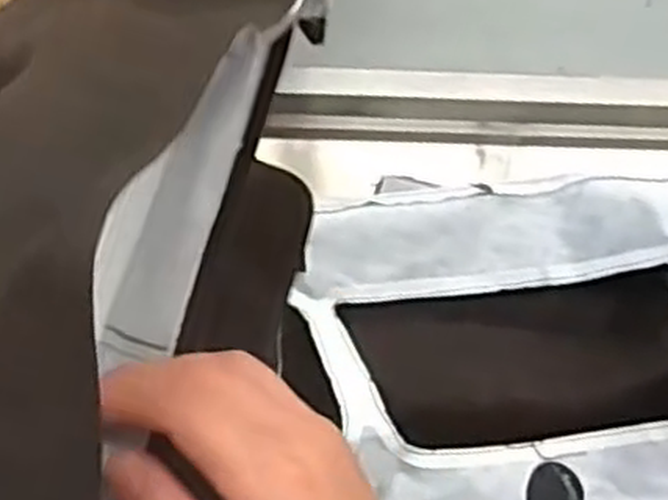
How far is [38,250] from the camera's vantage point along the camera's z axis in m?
0.240

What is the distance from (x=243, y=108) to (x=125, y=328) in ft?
0.306

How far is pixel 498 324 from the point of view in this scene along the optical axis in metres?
0.616

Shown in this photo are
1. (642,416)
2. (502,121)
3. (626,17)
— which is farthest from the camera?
(626,17)

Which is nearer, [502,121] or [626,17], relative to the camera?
[502,121]

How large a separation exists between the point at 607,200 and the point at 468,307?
4.27 inches

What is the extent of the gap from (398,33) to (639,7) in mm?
193

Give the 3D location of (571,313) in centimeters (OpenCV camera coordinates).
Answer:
(14.9, 4.1, 62.6)

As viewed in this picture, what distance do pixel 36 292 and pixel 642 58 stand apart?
62.4 cm

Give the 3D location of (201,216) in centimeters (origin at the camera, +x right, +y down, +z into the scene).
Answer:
(-5.0, -1.2, 34.7)

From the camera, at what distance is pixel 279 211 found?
43.6cm

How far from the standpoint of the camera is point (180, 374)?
0.319 meters

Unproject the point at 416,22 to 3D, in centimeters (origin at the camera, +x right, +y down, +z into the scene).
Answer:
(6.3, -18.0, 77.7)

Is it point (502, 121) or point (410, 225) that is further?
point (502, 121)

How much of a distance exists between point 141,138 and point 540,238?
415 mm

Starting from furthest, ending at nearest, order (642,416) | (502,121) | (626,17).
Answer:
(626,17) → (502,121) → (642,416)

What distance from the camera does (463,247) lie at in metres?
0.622

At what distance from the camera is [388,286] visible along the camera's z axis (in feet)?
2.005

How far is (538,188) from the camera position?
2.053 feet

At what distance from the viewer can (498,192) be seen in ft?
2.040

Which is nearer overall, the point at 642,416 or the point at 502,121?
the point at 642,416

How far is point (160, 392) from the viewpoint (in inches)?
12.13
